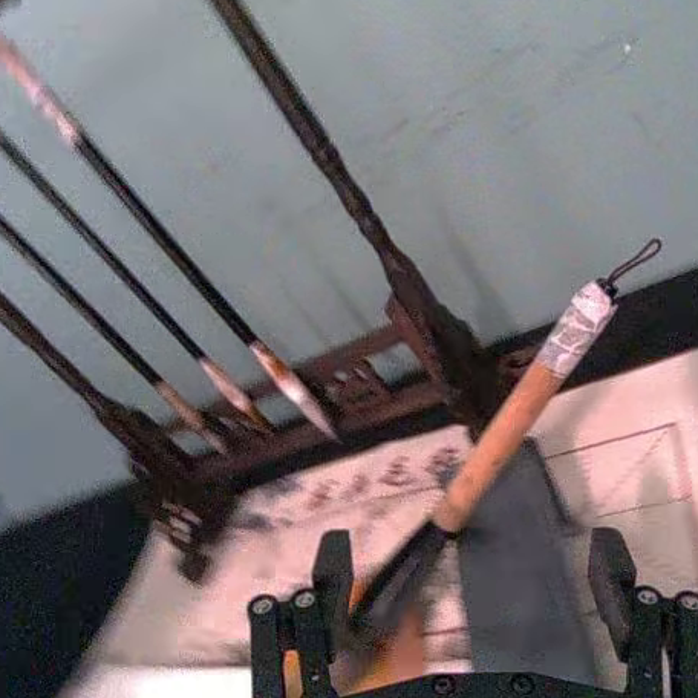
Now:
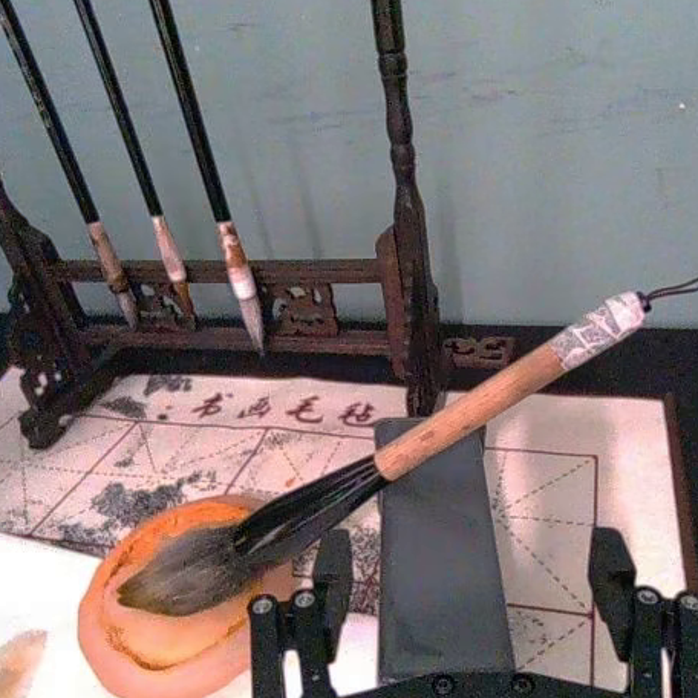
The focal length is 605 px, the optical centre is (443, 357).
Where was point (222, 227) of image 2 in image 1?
[254, 349]
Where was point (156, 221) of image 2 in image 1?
[203, 363]
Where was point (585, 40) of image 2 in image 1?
[506, 34]
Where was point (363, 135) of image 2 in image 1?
hidden
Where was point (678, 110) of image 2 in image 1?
[627, 52]
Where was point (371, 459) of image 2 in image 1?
[435, 516]
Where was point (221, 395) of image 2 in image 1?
[323, 484]
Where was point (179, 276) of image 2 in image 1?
[242, 401]
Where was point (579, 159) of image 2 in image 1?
[553, 141]
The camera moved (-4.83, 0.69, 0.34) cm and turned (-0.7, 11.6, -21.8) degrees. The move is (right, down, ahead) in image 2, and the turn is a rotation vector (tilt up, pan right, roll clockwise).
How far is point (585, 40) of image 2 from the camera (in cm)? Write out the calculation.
In image 1: (506, 34)
Lens distortion: small
Without the rotation = (506, 34) rotated by (0.7, -11.6, 21.8) degrees = (502, 54)
Disparity in x = 502 - 585 = -83 px
Pixels from centre = 502 - 443 = 59 px
Depth = (focal length * move right - pixels from centre * move ahead) / disparity = (605 * (-4.83) - 59 * 0.34) / (-83) = (-2922.15 - 20.06) / (-83) = -2942.21 / (-83) = 35.4 cm
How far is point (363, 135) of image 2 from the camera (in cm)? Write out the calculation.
In image 1: hidden, so can't triangulate
Depth ≈ 41.9 cm
